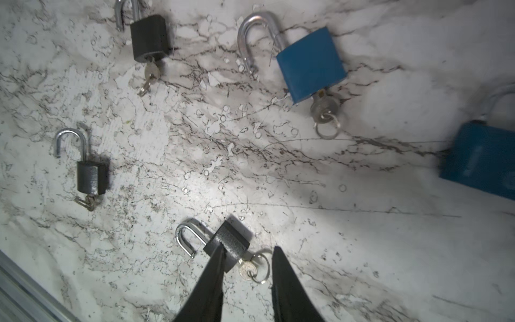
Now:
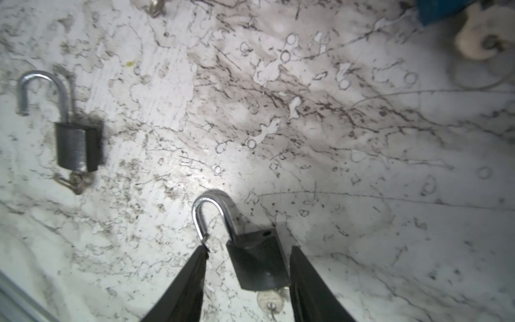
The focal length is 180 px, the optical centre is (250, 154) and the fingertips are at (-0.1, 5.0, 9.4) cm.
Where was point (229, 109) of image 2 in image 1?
[191, 150]
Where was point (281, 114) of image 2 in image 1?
[223, 153]
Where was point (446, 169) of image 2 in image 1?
[321, 186]
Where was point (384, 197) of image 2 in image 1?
[288, 205]
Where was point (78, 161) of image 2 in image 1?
[92, 188]
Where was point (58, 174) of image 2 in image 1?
[77, 197]
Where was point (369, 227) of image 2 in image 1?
[282, 226]
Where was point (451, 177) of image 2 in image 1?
[325, 191]
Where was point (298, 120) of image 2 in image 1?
[233, 157]
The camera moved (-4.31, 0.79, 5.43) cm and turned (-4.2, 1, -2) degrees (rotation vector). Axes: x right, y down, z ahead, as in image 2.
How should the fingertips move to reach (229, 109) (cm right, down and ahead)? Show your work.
Match in image 1: (191, 150)
Lens distortion: small
Corrected for the turn = (191, 150) rotated by (4.2, -1, 2) degrees = (188, 135)
Disparity in x = 188 - 229 = -41 px
Pixels from centre = 188 - 250 = -62 px
Depth = (focal length * move right - pixels from centre * move ahead) / disparity = (180 * (-4.31) - (-62) * 5.43) / (-41) = (-775.8 - (-336.66)) / (-41) = -439.14 / (-41) = 10.7 cm
Right of the camera ≈ -1.2 cm
Down from the camera ≈ -2.5 cm
Offset = (right, down, depth) - fingertips = (-1.2, -2.5, 10.7) - (-0.1, 5.0, 9.4) = (-1.1, -7.5, 1.3) cm
Between the fingers? no
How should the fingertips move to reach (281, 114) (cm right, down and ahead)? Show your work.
Match in image 1: (223, 153)
Lens distortion: small
Corrected for the turn = (223, 153) rotated by (4.2, -1, 2) degrees = (220, 139)
Disparity in x = 220 - 281 = -61 px
Pixels from centre = 220 - 250 = -30 px
Depth = (focal length * move right - pixels from centre * move ahead) / disparity = (180 * (-4.31) - (-30) * 5.43) / (-61) = (-775.8 - (-162.9)) / (-61) = -612.9 / (-61) = 10.0 cm
Right of the camera = (x - centre x) * depth / focal length = (281 - 250) * 10.0 / 180 = 1.7 cm
Down from the camera = (y - centre y) * depth / focal length = (114 - 154) * 10.0 / 180 = -2.2 cm
Offset = (right, down, depth) - fingertips = (1.7, -2.2, 10.0) - (-0.1, 5.0, 9.4) = (1.8, -7.2, 0.6) cm
Between the fingers? no
